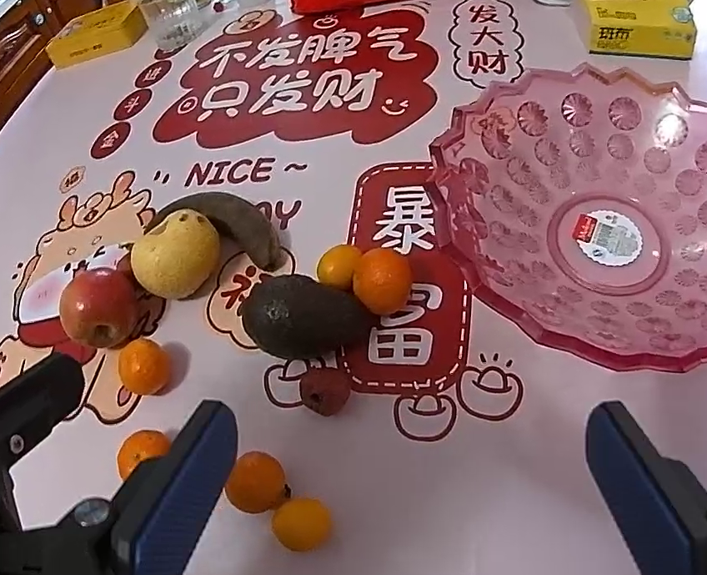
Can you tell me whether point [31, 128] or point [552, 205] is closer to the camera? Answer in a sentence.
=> Of the two, point [31, 128] and point [552, 205], the one nearest the camera is point [552, 205].
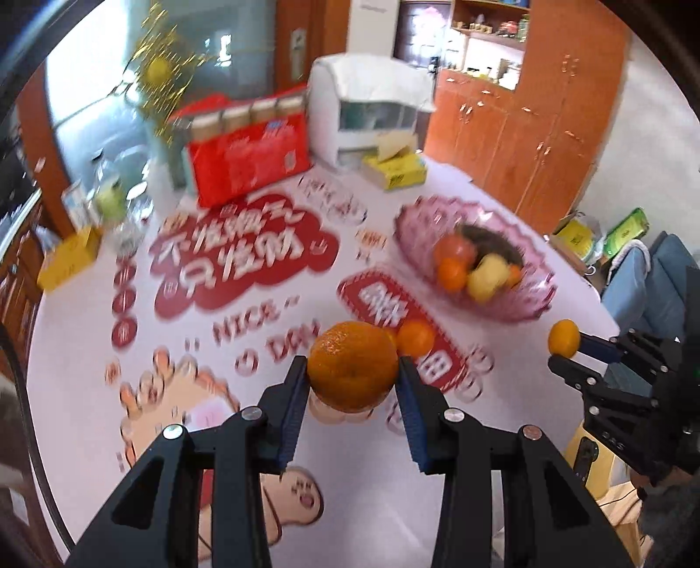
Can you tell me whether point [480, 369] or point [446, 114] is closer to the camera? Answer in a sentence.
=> Of the two, point [480, 369] and point [446, 114], the one nearest the camera is point [480, 369].
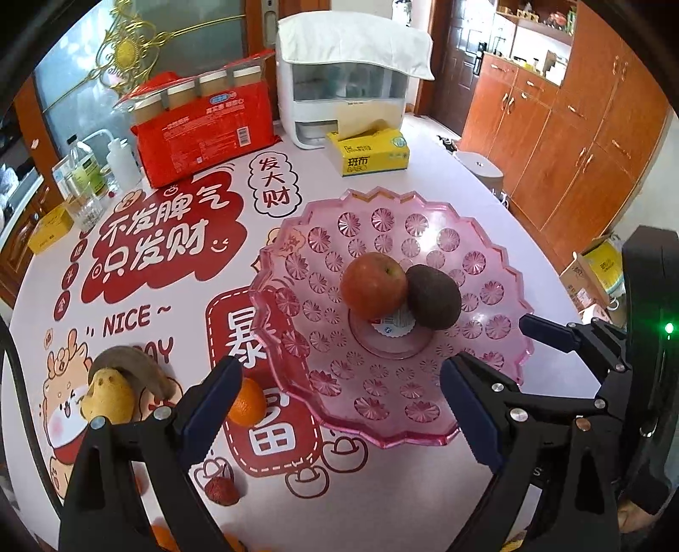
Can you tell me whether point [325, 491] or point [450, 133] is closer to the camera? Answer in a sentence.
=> Of the two, point [325, 491] and point [450, 133], the one nearest the camera is point [325, 491].
